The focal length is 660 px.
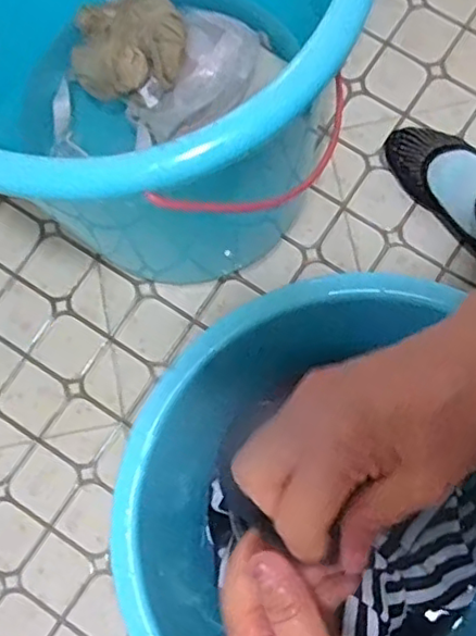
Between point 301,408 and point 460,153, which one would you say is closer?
point 301,408

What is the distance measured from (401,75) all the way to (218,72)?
25.4cm

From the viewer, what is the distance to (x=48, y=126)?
796 millimetres

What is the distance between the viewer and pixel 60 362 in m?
0.802

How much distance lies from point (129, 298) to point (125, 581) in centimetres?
42.7

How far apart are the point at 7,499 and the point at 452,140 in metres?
0.665

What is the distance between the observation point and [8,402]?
799 millimetres

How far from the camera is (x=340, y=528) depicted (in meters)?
0.283

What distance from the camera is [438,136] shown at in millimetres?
800

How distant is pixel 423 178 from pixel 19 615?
67.1cm

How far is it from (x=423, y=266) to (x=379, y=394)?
553 mm

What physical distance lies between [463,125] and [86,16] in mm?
449

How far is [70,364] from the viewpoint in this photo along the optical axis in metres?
0.798

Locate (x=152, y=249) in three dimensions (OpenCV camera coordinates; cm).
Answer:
(-8.9, -7.1, 73.9)

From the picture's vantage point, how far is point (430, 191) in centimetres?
75.9

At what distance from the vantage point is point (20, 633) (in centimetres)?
73.4

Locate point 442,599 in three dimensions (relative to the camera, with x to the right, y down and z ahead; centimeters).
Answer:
(18.5, 25.5, 56.3)

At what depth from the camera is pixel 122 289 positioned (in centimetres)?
81.1

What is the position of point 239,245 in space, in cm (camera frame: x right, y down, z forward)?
(0.5, -8.1, 78.4)

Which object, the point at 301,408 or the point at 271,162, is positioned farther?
the point at 271,162

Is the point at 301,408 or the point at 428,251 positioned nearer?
the point at 301,408
